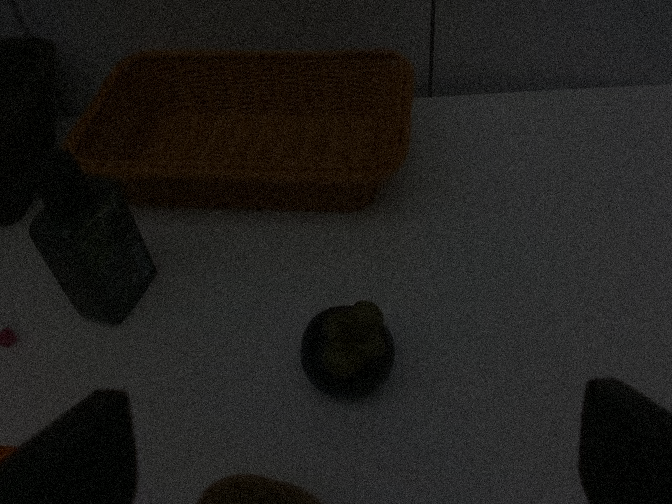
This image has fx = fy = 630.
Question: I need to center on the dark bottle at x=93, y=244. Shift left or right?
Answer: left

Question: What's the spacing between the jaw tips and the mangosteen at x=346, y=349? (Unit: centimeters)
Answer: 28.5

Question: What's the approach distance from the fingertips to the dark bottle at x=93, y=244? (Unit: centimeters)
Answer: 31.3

